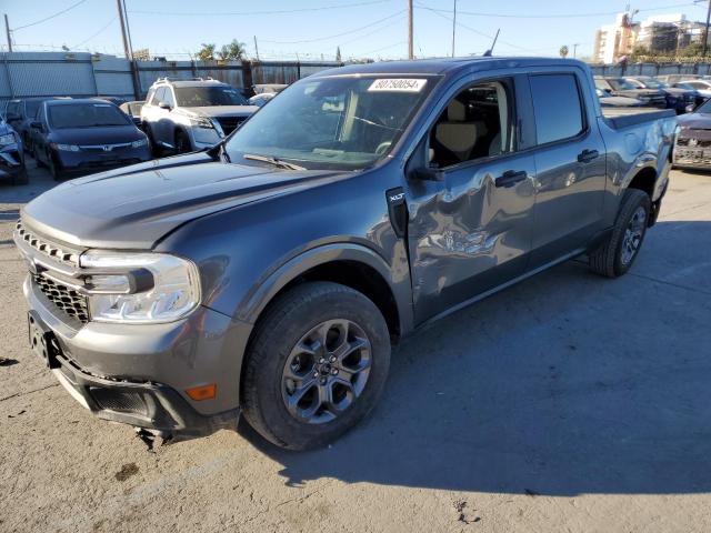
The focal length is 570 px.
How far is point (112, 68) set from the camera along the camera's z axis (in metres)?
26.5

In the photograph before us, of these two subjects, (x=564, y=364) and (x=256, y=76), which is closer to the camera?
(x=564, y=364)

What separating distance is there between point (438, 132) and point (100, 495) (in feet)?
8.43

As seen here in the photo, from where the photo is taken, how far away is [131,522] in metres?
2.42

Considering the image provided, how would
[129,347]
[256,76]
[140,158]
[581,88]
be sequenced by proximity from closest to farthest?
1. [129,347]
2. [581,88]
3. [140,158]
4. [256,76]

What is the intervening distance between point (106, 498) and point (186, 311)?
3.33 ft

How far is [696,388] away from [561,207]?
1447 mm

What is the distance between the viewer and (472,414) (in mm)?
3137

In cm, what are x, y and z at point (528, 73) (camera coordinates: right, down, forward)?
(117, -131, 386)

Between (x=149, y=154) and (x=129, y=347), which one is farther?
(x=149, y=154)

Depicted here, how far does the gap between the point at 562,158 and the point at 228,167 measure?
2307mm

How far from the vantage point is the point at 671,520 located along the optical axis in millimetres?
2416

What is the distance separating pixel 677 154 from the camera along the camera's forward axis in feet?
35.5

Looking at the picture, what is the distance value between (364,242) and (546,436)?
4.52 feet

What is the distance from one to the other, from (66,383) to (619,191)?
4.30 m

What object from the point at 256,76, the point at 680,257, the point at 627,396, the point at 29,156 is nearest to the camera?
the point at 627,396

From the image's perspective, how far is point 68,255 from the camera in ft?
8.00

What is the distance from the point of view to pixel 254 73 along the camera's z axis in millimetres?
28172

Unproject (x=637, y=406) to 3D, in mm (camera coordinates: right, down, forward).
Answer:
(1593, 795, 3211)

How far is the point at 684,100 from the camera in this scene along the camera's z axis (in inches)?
838

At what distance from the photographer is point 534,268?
4.11 m

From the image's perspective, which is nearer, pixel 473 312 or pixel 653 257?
pixel 473 312

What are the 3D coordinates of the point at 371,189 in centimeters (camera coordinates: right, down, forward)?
(8, -39, 287)
